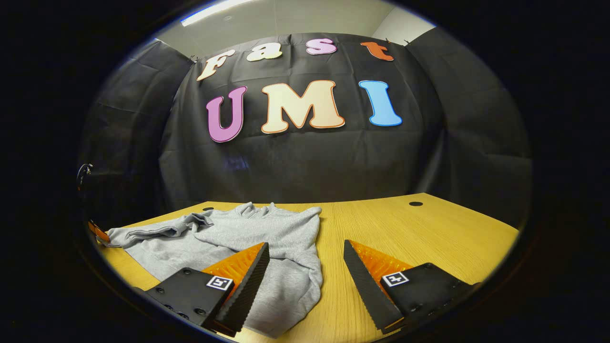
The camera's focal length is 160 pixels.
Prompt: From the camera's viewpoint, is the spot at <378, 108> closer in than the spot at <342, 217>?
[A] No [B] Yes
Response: A

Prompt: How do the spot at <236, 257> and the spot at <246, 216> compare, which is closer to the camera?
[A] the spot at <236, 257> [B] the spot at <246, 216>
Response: A

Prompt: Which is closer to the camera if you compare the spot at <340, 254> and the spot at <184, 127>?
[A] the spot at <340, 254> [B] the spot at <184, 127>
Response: A

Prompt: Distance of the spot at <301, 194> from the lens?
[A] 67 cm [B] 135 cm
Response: A

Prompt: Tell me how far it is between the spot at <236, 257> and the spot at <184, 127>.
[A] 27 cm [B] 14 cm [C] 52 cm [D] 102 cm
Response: D

